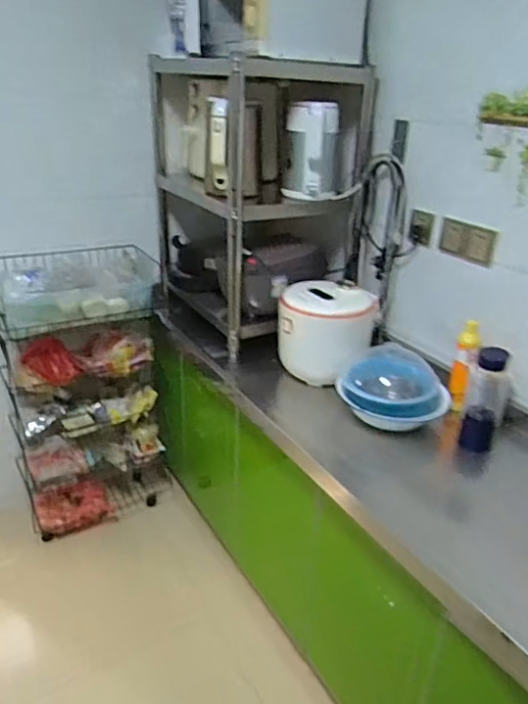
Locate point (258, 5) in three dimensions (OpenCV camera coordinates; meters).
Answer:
(-0.012, -0.827, 1.314)

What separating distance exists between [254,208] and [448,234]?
57.9 cm

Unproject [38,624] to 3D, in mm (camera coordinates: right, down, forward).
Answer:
(-790, 959, 1969)

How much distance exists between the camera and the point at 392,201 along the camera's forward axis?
1538mm

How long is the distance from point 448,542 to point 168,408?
3.466 feet

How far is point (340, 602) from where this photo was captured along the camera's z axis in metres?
1.324

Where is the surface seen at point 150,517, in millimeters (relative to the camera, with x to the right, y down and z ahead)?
(-438, 643, 2149)

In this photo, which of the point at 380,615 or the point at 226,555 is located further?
the point at 226,555

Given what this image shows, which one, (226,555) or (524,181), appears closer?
(524,181)

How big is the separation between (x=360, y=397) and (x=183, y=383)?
78.2cm

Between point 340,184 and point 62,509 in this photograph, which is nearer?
point 340,184

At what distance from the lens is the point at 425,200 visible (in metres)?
1.450

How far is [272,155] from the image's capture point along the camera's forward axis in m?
1.773

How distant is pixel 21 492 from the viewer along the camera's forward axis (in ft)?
6.532

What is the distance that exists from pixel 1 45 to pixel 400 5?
1.153 metres

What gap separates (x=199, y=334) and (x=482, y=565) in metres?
1.139

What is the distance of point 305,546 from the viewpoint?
4.693 feet

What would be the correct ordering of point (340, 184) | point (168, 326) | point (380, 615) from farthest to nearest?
point (168, 326) > point (340, 184) > point (380, 615)

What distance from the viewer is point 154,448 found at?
1999 millimetres

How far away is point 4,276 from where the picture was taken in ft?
5.641

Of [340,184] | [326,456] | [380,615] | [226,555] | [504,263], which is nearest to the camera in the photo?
[380,615]

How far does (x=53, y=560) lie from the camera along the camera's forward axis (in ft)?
6.638

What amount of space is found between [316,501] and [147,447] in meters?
0.881
